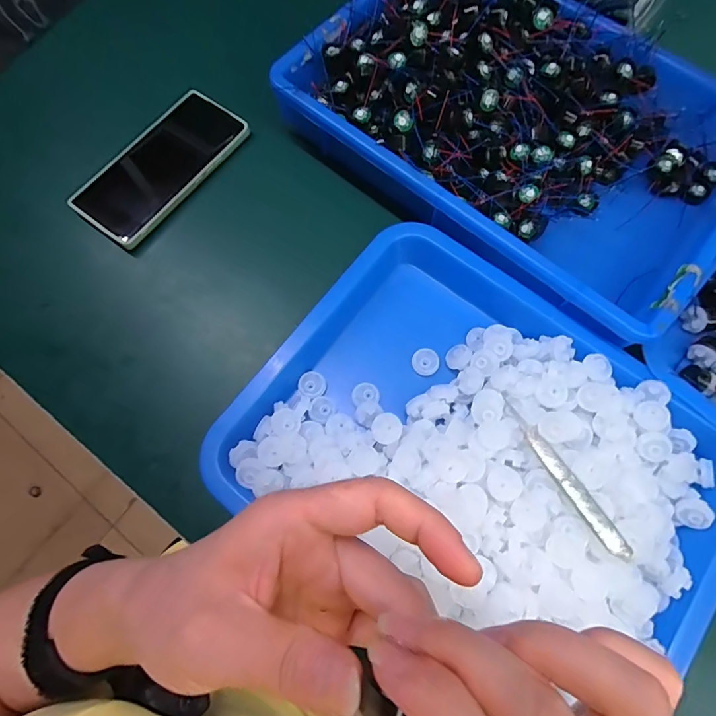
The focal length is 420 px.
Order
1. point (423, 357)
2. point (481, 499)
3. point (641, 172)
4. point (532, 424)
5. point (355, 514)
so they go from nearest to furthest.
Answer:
point (355, 514), point (481, 499), point (532, 424), point (423, 357), point (641, 172)

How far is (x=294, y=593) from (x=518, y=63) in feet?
1.356

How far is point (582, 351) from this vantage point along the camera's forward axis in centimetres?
31.5

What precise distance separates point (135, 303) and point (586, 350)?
0.362m

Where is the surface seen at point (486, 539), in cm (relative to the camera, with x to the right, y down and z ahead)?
(7.9, 11.3, 25.9)

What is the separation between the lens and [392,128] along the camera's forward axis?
1.136ft

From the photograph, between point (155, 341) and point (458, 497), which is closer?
point (458, 497)

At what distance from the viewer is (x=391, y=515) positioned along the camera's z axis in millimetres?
149

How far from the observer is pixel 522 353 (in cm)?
31.7

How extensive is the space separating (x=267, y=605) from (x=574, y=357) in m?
0.271

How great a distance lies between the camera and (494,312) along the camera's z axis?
0.359 meters

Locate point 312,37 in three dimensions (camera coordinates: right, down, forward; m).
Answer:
(-0.038, -0.269, 0.351)

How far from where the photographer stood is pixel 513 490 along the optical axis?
26.3 centimetres

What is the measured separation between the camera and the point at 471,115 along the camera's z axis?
34.4cm

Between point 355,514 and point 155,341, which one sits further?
point 155,341

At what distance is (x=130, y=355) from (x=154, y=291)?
2.27 inches

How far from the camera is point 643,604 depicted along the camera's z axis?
25.8 cm

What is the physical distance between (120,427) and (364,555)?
0.817 feet

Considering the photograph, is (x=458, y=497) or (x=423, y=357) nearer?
(x=458, y=497)

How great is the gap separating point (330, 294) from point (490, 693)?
0.261 m

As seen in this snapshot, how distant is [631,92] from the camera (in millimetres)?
362

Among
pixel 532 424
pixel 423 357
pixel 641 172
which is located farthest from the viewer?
pixel 641 172

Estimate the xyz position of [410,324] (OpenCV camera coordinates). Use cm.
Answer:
(4.5, -2.9, 36.0)
